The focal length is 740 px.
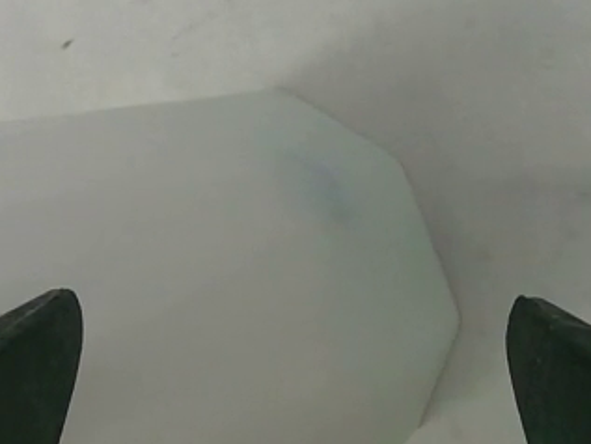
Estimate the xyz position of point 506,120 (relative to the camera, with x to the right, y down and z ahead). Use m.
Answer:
(0.066, -0.032, 0.229)

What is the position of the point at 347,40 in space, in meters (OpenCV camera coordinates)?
(0.019, -0.066, 0.266)

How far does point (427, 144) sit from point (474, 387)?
9.2 cm

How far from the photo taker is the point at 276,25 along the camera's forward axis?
0.29 metres

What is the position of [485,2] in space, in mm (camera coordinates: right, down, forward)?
(58, -67, 222)

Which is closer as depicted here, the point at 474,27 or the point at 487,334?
the point at 474,27

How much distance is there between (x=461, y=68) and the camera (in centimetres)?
23.5

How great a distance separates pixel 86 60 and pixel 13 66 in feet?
0.30

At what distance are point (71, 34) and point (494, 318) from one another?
0.28 m

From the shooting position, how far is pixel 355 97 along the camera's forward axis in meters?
0.27

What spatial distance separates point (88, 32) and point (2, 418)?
31.7cm

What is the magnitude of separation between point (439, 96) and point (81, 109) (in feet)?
0.81

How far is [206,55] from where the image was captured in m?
0.33

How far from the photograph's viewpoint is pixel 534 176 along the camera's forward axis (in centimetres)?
22.8

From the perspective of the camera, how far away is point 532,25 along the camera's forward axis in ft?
0.70

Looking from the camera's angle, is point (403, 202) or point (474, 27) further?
point (403, 202)

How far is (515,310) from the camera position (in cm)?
14.6

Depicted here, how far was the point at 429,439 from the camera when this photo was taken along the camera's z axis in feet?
0.97

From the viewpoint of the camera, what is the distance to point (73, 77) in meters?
0.42

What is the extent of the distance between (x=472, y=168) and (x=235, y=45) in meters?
0.12
